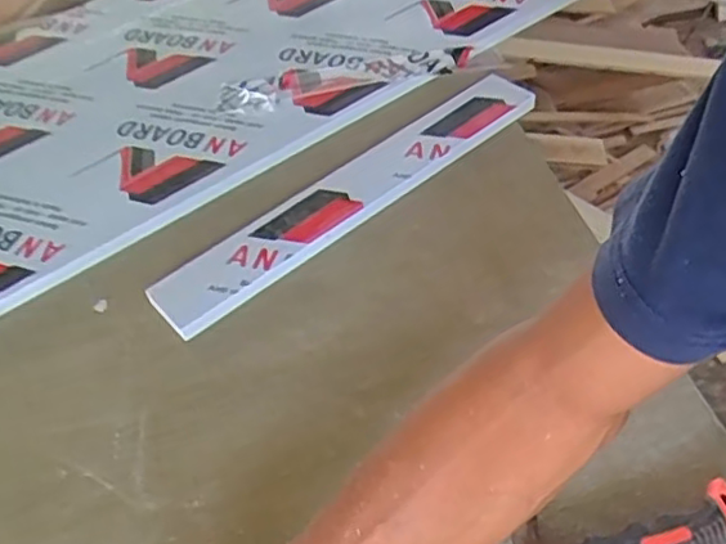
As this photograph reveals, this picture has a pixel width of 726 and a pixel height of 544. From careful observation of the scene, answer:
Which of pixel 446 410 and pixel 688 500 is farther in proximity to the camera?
pixel 688 500

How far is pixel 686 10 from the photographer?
217.1 centimetres

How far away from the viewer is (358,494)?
39.3 cm

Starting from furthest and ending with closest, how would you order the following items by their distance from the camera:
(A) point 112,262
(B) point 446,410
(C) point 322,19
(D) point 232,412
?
(C) point 322,19 → (A) point 112,262 → (D) point 232,412 → (B) point 446,410

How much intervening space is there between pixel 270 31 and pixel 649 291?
0.829 metres

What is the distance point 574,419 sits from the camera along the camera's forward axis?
14.06 inches

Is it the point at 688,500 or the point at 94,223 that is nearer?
the point at 688,500

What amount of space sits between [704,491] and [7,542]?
53.5 centimetres

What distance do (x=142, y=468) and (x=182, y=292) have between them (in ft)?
0.574

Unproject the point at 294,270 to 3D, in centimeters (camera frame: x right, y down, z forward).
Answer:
(-6.9, -0.1, 73.4)

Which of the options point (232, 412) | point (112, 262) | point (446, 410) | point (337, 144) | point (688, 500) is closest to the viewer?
point (446, 410)

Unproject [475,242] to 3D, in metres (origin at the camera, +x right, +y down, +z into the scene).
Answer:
(0.115, -0.030, 0.748)

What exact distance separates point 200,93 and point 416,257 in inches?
14.81

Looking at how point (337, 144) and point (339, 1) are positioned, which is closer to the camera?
point (337, 144)

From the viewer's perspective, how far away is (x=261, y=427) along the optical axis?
2.067 feet

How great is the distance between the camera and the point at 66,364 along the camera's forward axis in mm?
694

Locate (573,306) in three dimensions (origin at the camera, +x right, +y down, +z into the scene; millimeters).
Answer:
(98, 16, 339)

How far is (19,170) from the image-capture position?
2.835 feet

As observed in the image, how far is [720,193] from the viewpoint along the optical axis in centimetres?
27.2

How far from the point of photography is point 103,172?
2.789 feet

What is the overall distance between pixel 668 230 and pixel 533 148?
1.822 ft

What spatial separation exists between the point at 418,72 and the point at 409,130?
12.6 centimetres

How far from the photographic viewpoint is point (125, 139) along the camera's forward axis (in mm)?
888
